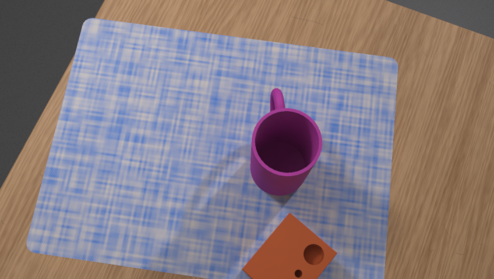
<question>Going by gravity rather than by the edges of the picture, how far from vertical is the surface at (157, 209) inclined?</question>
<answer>About 90°.</answer>
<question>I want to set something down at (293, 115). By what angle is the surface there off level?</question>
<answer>About 90°.</answer>
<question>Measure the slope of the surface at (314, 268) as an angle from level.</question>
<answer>About 0°.</answer>
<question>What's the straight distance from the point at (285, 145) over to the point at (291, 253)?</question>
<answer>About 13 cm.</answer>
